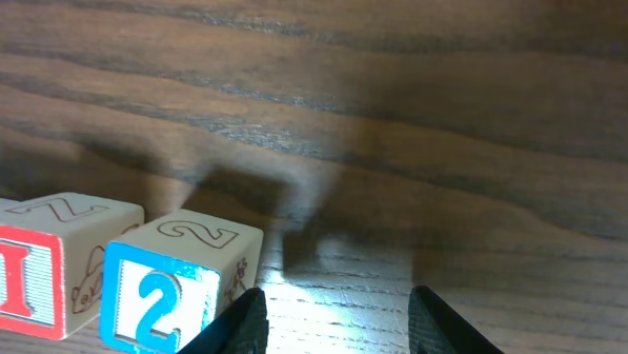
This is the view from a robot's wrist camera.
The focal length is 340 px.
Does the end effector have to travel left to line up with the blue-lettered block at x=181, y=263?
yes

